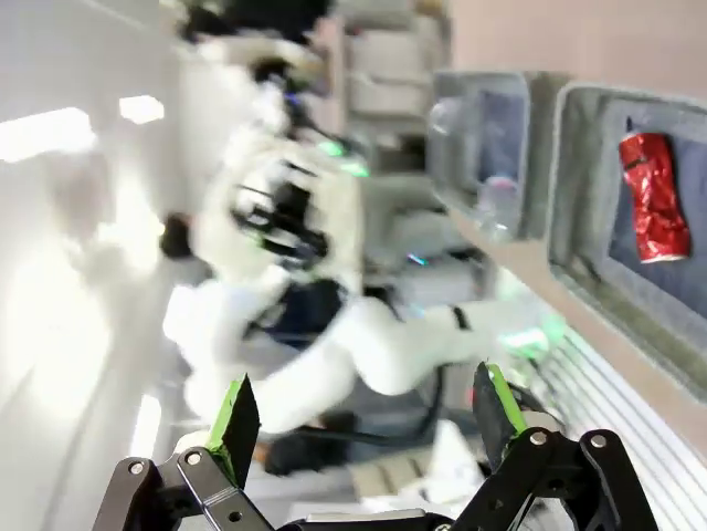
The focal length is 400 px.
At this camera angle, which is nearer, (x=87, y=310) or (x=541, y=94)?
(x=541, y=94)

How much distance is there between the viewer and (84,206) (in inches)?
92.39

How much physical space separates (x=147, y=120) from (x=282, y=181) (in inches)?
158.69

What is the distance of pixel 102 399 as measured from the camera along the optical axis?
2.270 meters

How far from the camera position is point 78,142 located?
2.265 metres

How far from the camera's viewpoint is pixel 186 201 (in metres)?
5.259

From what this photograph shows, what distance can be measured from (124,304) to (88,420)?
3.624 feet

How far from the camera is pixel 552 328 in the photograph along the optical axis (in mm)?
726

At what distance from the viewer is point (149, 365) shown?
10.617ft

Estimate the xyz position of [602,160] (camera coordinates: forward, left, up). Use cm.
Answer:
(38.0, -28.2, 12.6)

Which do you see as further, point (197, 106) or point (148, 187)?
point (197, 106)

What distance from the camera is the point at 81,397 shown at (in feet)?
6.603

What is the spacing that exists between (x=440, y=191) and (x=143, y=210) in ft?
11.830

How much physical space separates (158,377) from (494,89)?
3.701 metres

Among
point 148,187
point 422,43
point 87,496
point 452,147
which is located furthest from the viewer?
point 148,187

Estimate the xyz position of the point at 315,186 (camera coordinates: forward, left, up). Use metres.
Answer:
(0.648, 0.059, 0.142)

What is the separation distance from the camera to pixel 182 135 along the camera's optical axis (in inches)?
200.76
